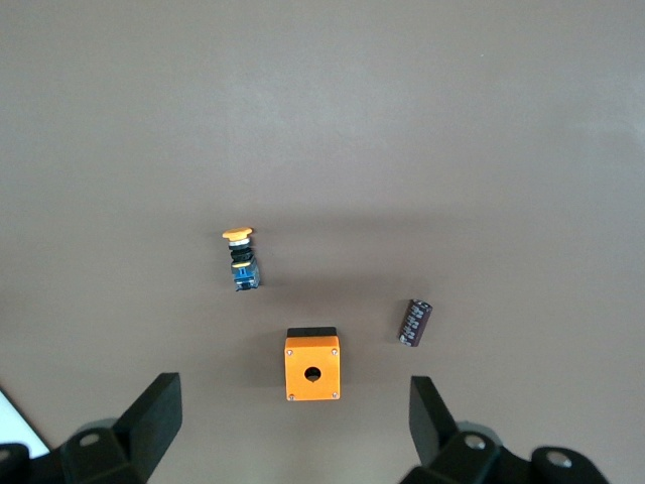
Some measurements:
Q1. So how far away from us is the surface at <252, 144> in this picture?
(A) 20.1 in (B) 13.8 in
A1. A

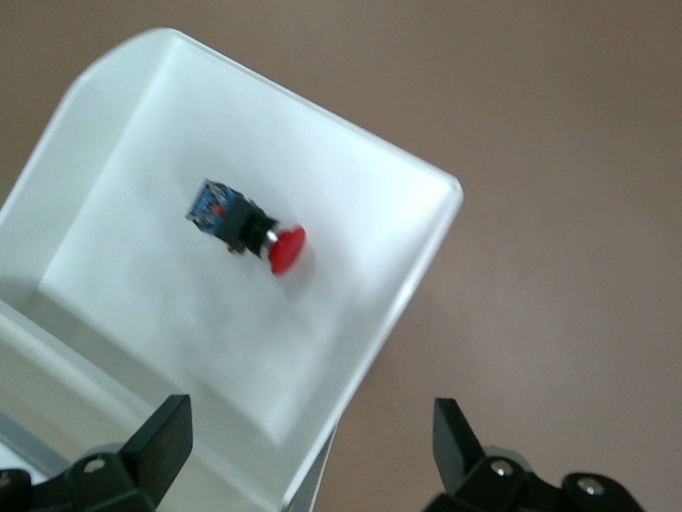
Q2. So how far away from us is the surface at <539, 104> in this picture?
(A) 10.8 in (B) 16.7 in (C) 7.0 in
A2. B

